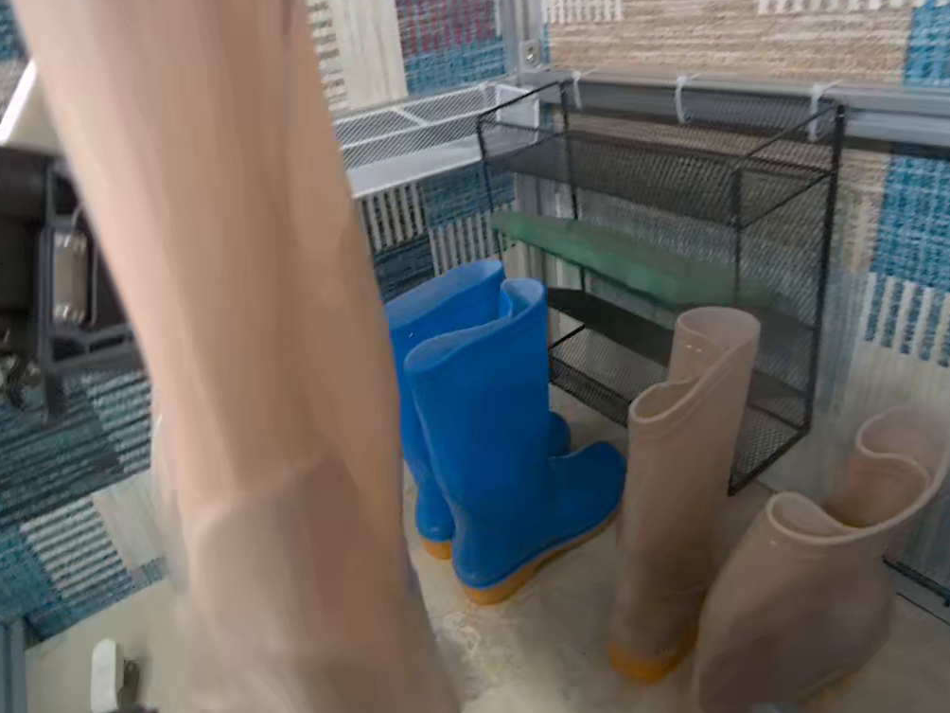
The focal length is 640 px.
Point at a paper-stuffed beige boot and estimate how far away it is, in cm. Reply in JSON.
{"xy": [688, 412], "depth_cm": 41.0}
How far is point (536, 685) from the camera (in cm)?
56.1
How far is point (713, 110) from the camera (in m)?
0.57
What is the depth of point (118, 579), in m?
0.76
